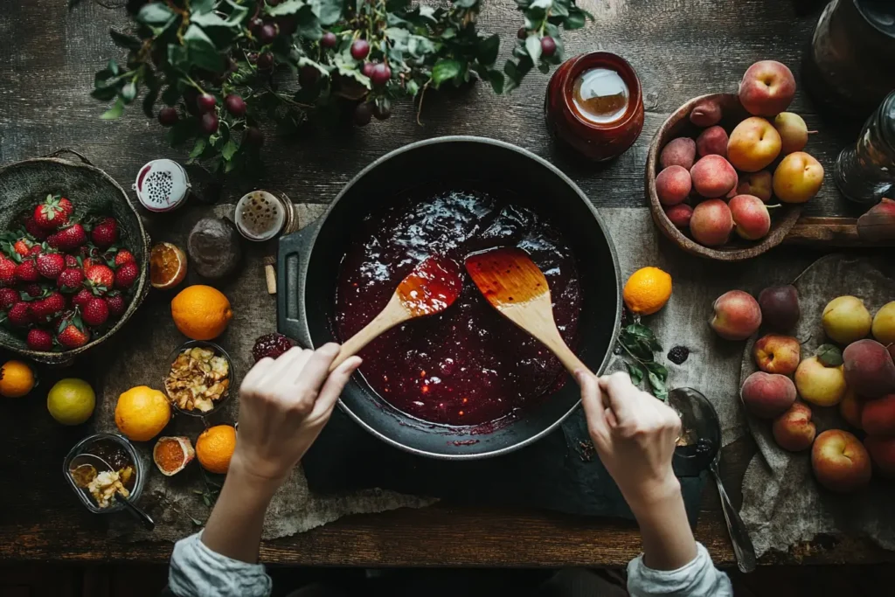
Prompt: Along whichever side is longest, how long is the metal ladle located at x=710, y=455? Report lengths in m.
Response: About 0.219 meters, I think.

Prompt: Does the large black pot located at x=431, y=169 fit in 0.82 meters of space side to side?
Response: Yep

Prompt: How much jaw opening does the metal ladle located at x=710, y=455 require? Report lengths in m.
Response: 0.052 meters

